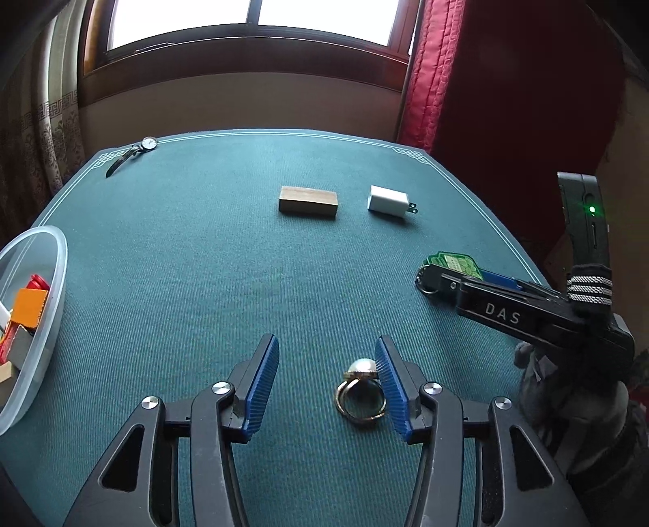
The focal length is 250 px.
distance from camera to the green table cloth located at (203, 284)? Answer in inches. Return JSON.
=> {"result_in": 7}
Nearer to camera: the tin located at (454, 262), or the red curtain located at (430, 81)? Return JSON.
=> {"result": "tin"}
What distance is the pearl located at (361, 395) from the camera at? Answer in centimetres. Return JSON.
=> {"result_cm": 14}
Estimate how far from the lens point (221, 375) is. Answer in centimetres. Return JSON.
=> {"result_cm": 13}
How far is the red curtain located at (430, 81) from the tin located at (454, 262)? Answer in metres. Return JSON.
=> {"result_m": 0.57}
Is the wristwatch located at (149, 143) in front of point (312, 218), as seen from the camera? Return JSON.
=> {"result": false}
